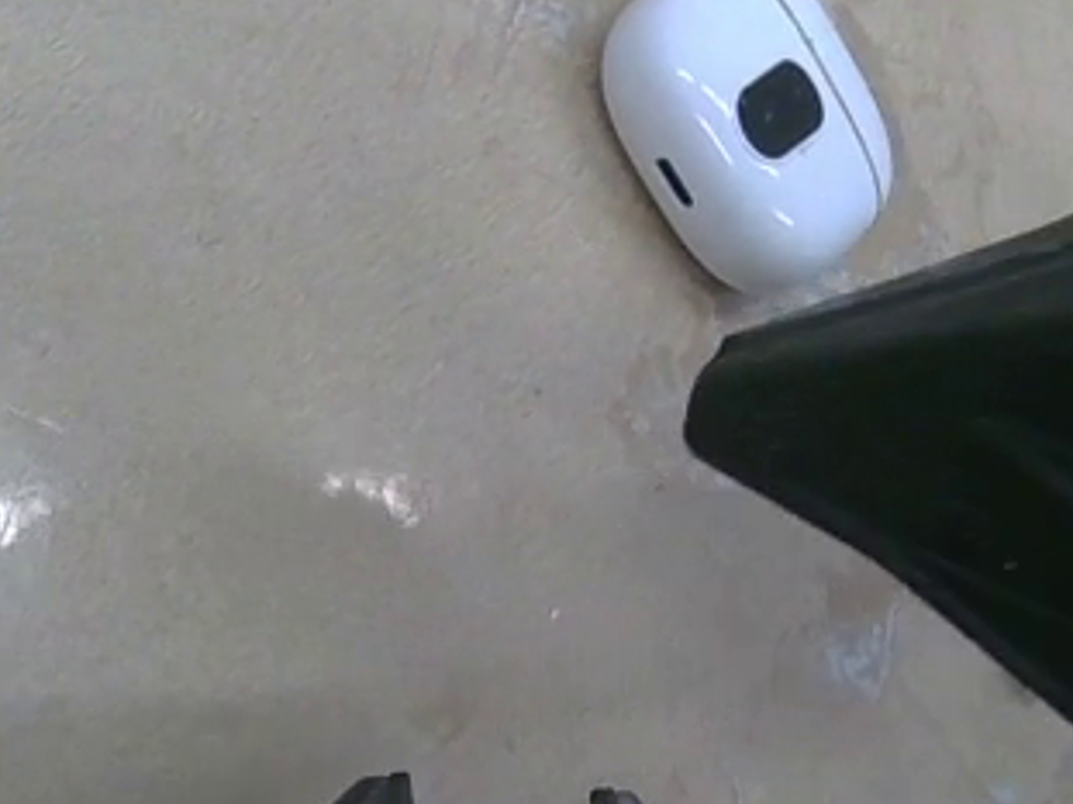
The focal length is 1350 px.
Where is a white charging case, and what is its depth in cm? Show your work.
Pixel: (767, 205)
Edge pixels: (642, 180), (853, 63)
Size in the image = sqrt((853 - 642)**2 + (180 - 63)**2) = 241 px
Real size ~ 4.1 cm
Depth = focal length * real size / size in the image = 1350 * 4.1 / 241 = 23.0 cm
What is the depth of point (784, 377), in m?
0.146
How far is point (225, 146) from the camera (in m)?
0.182
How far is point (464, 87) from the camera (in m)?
0.206
